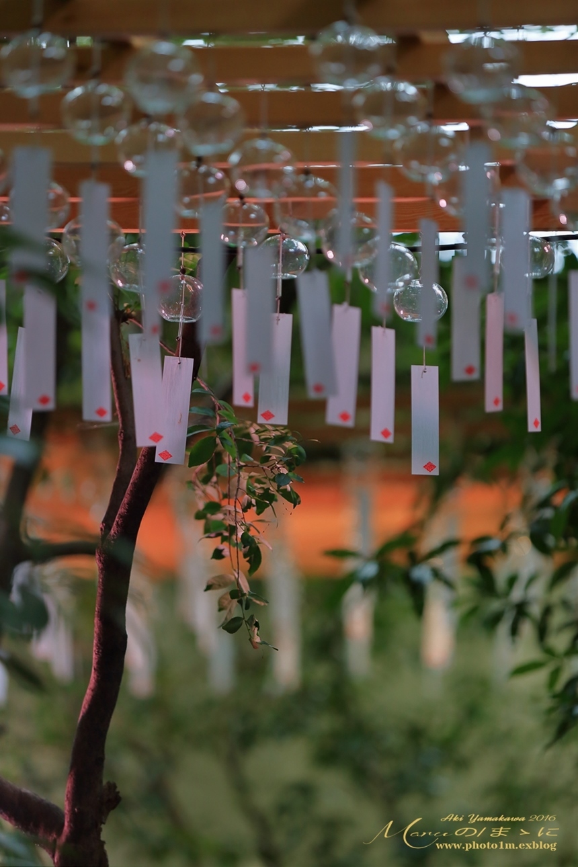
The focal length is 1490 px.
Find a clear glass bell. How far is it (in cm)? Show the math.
Position in the image: (351, 54)
Opposite edges: (309, 53), (394, 54)
Size in pixels = √((394 - 309)² + (54 - 53)²) = 85 px
Actual size ≈ 7.5 cm
Depth = focal length · actual size / size in pixels = 1490 · 7.5 / 85 = 131.5 cm
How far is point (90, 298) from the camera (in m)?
1.326
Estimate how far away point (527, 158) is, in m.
1.443
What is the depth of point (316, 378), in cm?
139.3
